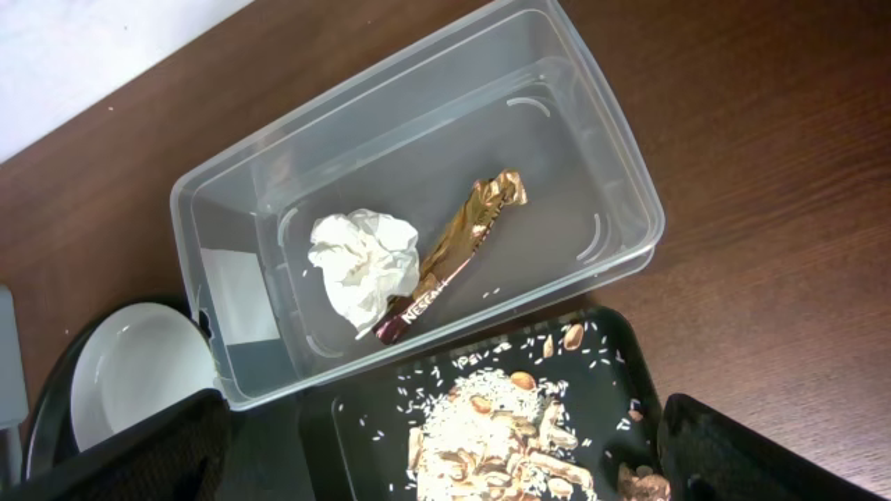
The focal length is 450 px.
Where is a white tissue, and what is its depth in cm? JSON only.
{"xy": [364, 252], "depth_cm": 35.5}
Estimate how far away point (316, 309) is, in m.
0.413
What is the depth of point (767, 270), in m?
0.318
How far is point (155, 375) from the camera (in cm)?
45.8
